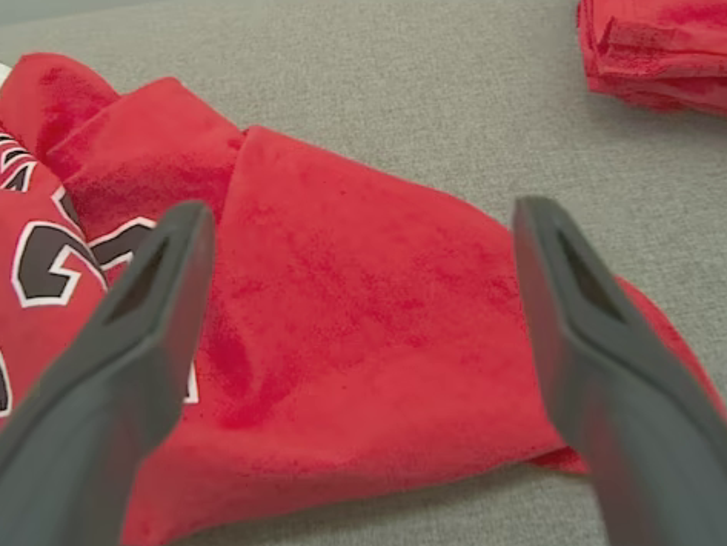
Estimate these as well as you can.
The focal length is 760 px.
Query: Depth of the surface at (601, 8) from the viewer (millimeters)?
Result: 337 millimetres
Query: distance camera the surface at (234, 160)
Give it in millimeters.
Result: 285 millimetres
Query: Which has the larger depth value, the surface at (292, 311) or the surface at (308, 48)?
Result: The surface at (308, 48)
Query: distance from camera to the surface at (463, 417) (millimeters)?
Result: 231 millimetres
